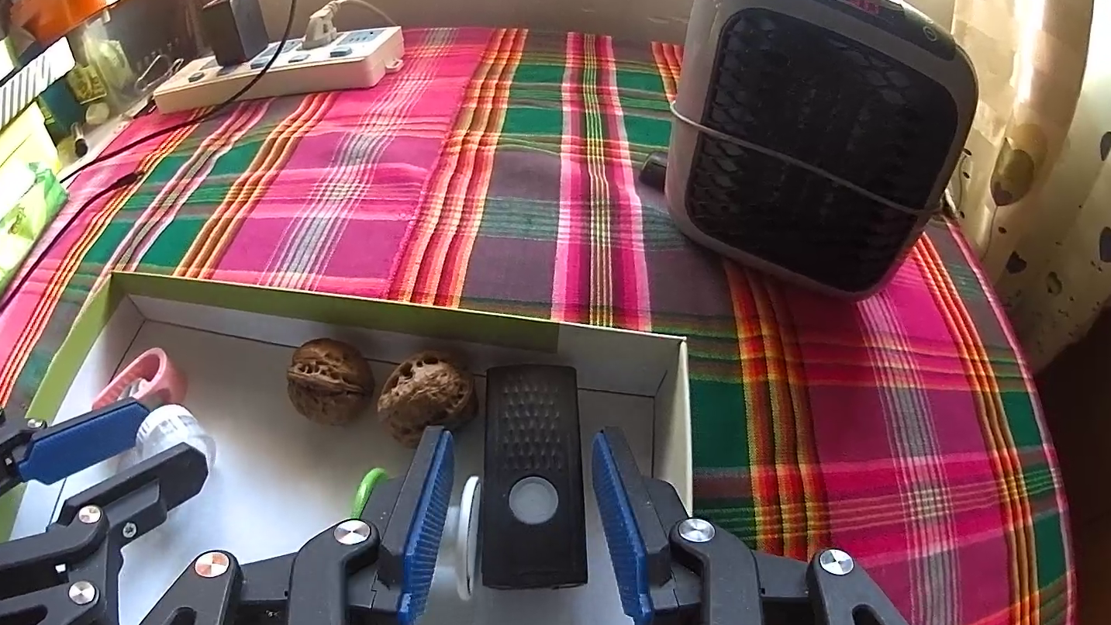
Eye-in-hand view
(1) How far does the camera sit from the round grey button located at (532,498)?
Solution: 5 inches.
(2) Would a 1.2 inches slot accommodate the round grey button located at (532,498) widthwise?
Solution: Yes.
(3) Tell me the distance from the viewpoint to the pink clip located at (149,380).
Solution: 6 inches.
